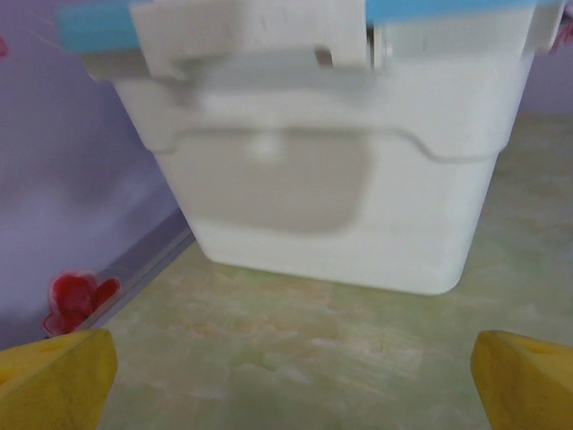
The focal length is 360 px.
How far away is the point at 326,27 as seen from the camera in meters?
0.122

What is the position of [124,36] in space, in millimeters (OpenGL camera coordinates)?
(-70, 78, -154)

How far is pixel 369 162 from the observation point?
0.172m

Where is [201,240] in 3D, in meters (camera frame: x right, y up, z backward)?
(-0.063, -0.019, -0.263)

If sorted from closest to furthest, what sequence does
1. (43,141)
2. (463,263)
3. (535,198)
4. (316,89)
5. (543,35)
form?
(543,35) → (316,89) → (463,263) → (43,141) → (535,198)

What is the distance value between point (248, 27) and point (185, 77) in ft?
0.138

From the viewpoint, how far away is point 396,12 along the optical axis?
114 millimetres

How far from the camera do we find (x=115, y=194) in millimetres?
323

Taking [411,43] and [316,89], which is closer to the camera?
[411,43]

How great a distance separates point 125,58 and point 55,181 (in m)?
0.155

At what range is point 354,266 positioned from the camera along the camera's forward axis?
0.225 m

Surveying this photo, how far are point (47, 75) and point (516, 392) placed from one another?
0.323 metres

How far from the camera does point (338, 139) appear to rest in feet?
0.553

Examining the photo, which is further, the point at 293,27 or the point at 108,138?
the point at 108,138

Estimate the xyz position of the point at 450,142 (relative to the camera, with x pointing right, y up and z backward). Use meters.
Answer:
(0.070, 0.031, -0.152)

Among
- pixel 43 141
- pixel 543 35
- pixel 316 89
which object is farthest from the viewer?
pixel 43 141

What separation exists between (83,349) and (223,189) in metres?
0.145

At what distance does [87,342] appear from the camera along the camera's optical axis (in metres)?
0.083

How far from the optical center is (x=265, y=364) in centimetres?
20.5

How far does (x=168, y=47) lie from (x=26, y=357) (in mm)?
122

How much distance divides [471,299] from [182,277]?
203mm

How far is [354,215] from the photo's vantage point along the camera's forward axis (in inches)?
7.76

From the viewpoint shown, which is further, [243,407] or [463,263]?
[463,263]
